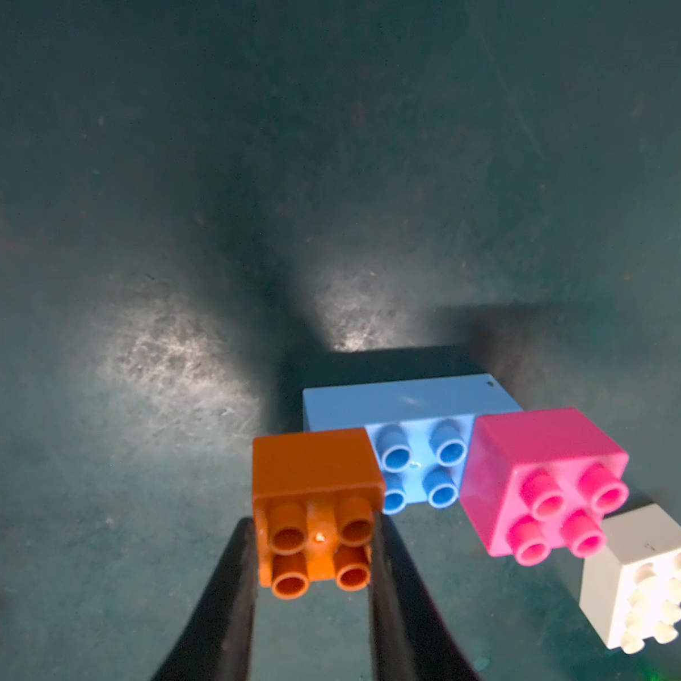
Would the blue brick near (415, 417) come within reach after the fingertips travel 20 mm straight toward it? (Y/N)
N.
Looking at this wrist camera image, in which direction, left or right, would the pink brick near (543, 486) have to be shifted to sit in line with the gripper?
left
To place the pink brick near (543, 486) at the orange brick near (316, 483), which direction across the image would it travel, left or right?
left
For the gripper to move toward the pink brick near (543, 486), is the correct image-space direction up or down?
up
In this image, which way should the gripper move vertically to get farther from the orange brick near (316, 483)? Answer up or down.
down
